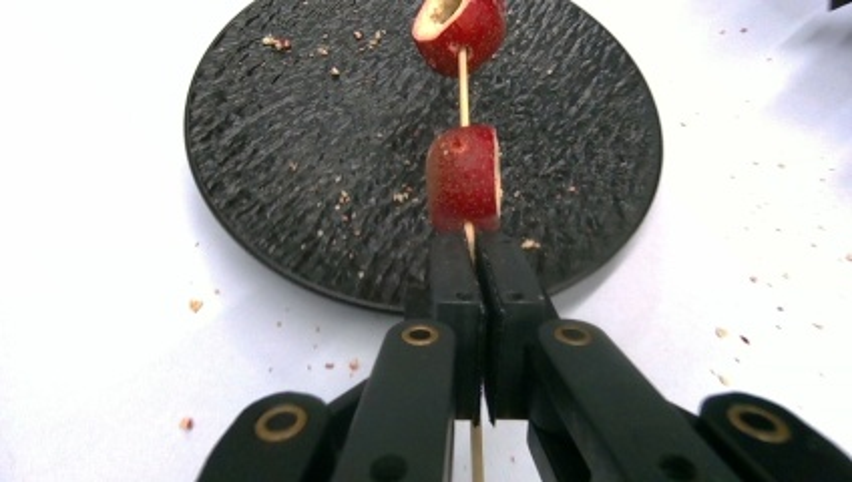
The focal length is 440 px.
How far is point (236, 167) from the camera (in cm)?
17.4
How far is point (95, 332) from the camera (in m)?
0.159
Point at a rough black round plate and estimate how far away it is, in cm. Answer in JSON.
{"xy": [308, 139], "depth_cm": 19.1}
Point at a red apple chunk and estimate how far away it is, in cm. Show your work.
Location: (463, 161)
Edges: (461, 128), (464, 222)
Span in the image = sqrt((464 - 461)^2 + (222 - 128)^2) = 94 px
Actual span: about 2.1 cm
Depth = focal length * actual span / span in the image = 440 * 2.1 / 94 = 9.8 cm
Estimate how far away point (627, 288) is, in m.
0.183
